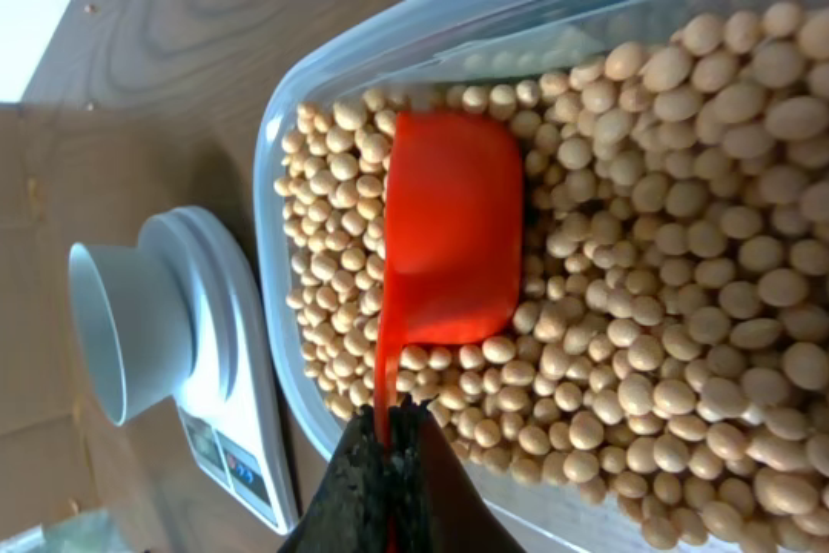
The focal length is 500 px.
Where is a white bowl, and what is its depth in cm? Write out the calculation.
Position in the image: (126, 298)
Endpoints: (110, 246), (155, 401)
Size in pixels = √((155 − 110)² + (401 − 246)²) = 161 px
Real size ≈ 9.8 cm
Depth = focal length × real size ÷ size in pixels = 500 × 9.8 ÷ 161 = 30.4 cm
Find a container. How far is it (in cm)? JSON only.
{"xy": [436, 40], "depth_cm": 10.3}
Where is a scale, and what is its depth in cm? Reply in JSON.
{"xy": [224, 392], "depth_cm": 31.5}
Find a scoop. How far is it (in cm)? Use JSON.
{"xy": [453, 225], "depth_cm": 10.4}
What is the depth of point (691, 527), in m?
0.09
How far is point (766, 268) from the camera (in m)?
0.08
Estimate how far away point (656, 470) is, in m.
0.10
